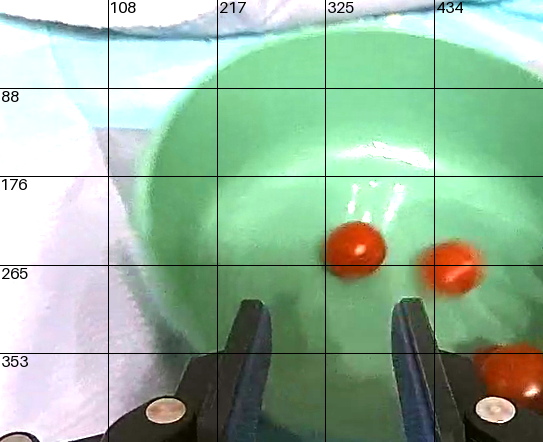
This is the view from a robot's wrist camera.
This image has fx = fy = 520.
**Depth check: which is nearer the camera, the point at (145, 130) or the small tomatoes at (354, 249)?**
small tomatoes at (354, 249)

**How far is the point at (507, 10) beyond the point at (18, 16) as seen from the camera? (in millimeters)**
101

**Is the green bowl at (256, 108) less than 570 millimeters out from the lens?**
Yes

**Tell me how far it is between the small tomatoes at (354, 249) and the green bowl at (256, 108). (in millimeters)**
80

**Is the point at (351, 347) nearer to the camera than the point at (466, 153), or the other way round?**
point at (351, 347)

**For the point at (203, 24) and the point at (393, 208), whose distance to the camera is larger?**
point at (203, 24)

